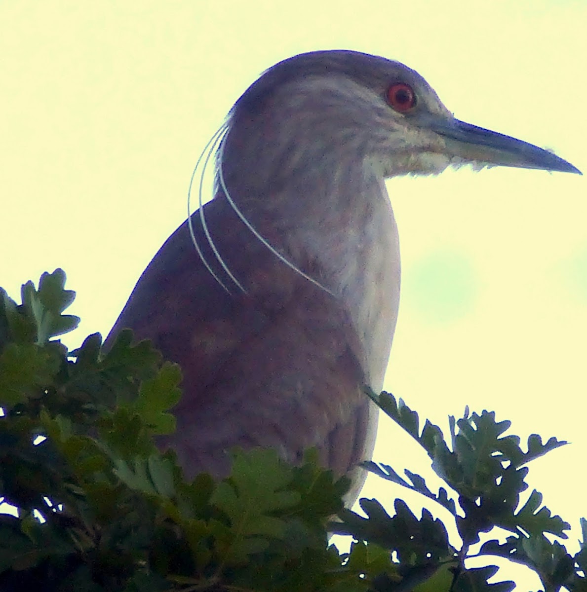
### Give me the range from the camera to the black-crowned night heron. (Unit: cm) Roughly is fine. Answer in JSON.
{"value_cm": 82}

